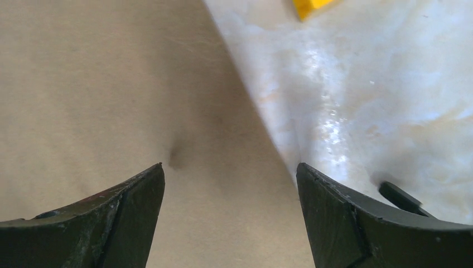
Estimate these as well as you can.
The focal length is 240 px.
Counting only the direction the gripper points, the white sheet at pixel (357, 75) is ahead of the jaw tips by 2.9 cm.
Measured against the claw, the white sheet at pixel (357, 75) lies right.
